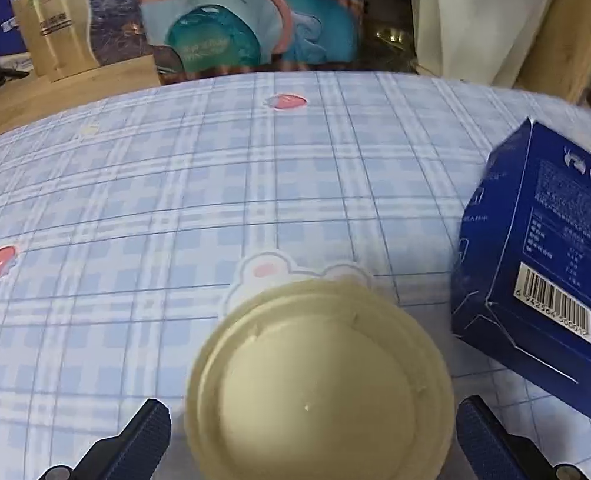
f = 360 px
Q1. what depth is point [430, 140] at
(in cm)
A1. Its depth is about 23.1 centimetres.

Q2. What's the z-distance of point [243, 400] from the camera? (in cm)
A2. 12.5 centimetres from the camera.

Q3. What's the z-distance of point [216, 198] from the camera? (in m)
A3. Maybe 0.194 metres.

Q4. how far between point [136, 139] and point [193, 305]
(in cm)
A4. Somewhere around 15.1 centimetres.

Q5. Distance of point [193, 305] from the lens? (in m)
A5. Roughly 0.153 metres from the viewpoint.

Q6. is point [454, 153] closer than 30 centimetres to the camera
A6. yep

